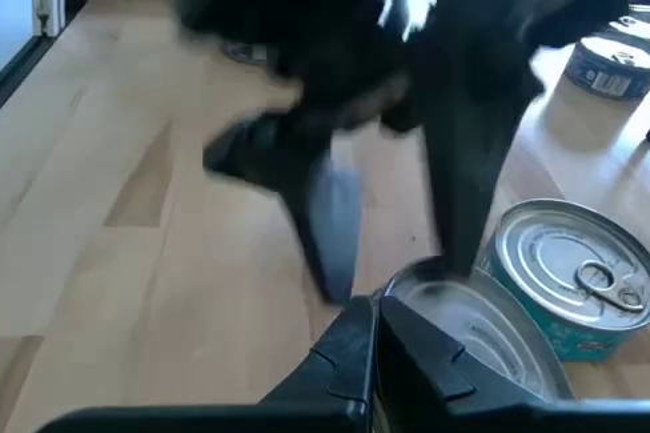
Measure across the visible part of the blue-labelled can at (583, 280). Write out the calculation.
Physical size ~ 8.5 cm
Endpoints: (521, 203), (628, 336)
Apparent size = sqrt((628 - 521)**2 + (336 - 203)**2) = 171 px
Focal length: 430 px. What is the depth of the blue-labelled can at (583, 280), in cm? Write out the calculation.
Depth = focal length * physical size / apparent size = 430 * 8.5 / 171 = 21.4 cm
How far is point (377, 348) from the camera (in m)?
0.085
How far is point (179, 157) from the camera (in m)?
0.294
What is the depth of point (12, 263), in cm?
22.3
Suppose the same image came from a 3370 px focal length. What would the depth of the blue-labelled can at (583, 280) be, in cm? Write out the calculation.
Depth = focal length * physical size / apparent size = 3370 * 8.5 / 171 = 167.5 cm
